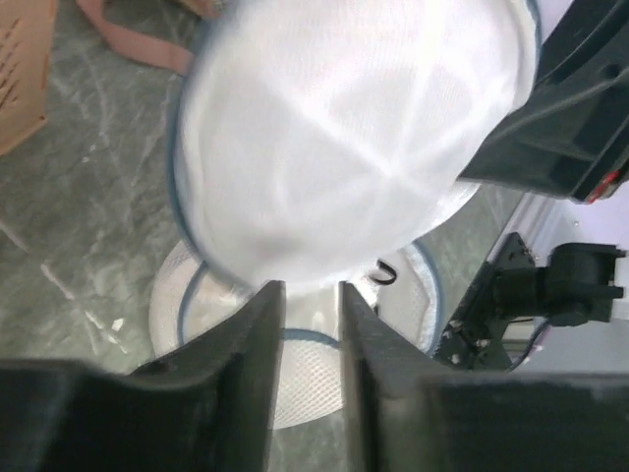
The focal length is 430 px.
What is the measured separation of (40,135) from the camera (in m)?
0.300

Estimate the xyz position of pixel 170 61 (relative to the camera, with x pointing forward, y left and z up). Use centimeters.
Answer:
(35.5, 11.9, 14.5)

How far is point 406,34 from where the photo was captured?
0.133 meters

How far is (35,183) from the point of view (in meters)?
0.293

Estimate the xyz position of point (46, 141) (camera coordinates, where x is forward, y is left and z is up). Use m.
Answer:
(0.301, 0.187, 0.066)

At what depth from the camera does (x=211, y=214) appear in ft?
0.503

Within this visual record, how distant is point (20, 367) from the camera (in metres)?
0.035

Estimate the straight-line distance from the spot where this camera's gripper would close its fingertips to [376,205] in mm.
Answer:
43

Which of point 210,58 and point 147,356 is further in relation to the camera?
point 147,356

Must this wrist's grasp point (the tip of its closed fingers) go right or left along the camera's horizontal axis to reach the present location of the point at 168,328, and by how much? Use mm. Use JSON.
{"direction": "left", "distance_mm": 109}

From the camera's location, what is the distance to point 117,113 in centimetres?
33.1

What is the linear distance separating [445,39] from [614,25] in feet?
0.355

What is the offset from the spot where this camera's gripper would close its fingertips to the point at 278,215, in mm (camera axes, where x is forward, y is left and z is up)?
(8, 12, 26)

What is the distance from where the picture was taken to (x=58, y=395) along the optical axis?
0.033 meters

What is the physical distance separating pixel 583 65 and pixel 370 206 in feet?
0.401

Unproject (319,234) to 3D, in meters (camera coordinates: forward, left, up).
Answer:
(0.168, -0.002, 0.001)

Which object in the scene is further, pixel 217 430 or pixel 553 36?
pixel 553 36

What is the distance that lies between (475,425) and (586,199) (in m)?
0.230

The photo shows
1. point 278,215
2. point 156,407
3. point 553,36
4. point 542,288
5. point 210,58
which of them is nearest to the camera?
point 156,407

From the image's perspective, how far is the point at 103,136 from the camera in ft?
1.059

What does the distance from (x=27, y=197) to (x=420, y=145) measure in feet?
0.880

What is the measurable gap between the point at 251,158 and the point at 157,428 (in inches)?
4.17

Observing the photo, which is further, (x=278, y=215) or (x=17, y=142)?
(x=17, y=142)

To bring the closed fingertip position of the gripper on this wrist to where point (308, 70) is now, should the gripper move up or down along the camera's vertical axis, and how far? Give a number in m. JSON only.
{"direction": "up", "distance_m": 0.070}

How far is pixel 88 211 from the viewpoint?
1.013 feet

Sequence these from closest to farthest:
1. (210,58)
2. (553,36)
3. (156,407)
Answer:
(156,407), (210,58), (553,36)

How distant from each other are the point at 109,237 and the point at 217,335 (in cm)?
25.5
